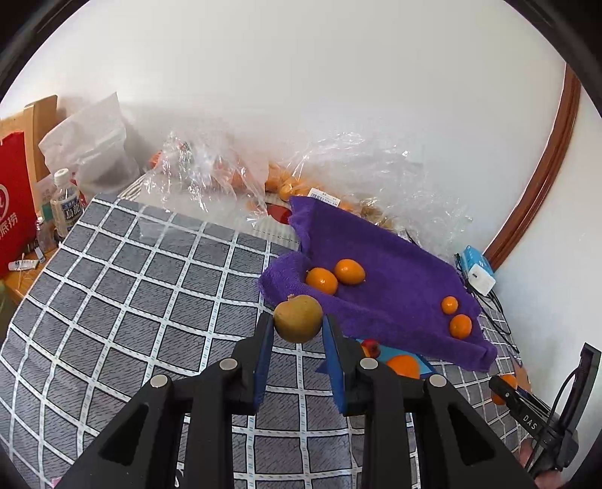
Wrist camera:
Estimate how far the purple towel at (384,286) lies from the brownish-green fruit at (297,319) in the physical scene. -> approximately 0.23 m
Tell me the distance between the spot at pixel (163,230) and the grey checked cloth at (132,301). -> approximately 0.10 m
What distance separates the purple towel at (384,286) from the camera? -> approximately 0.32 m
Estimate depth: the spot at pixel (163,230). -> approximately 0.23 m
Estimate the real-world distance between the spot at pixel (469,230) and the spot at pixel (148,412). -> approximately 0.76 m
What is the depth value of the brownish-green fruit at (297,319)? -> approximately 0.12 m
